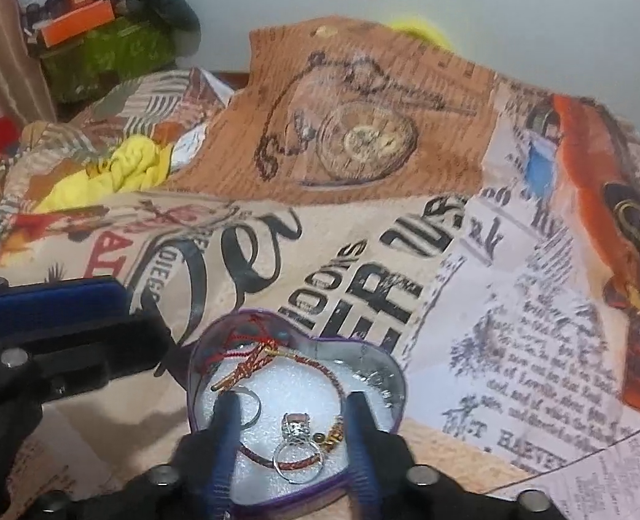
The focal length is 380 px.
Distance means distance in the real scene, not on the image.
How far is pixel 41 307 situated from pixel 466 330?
216 millimetres

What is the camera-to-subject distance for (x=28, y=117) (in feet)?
4.12

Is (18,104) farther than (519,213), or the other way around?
(18,104)

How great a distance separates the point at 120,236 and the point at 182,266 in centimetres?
6.4

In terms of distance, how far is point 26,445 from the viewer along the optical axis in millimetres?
140

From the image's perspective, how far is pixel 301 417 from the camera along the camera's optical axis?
0.15 m

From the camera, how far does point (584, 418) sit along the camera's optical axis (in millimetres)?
172

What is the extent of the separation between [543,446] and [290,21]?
1493mm

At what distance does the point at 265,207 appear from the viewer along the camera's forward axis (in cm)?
41.5

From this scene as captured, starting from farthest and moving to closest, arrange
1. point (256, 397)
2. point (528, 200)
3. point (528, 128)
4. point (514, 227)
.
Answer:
point (528, 128), point (528, 200), point (514, 227), point (256, 397)

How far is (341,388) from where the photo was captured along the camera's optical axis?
0.17m

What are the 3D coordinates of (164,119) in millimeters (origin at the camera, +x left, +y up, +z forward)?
(363, 350, 821)

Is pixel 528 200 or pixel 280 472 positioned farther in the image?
pixel 528 200

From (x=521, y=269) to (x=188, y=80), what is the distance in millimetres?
903

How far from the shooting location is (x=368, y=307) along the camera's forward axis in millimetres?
221

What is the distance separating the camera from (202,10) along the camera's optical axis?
1.30 m

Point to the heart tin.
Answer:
[389,377]

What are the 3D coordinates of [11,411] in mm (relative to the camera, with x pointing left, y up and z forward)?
(61, -28, 52)
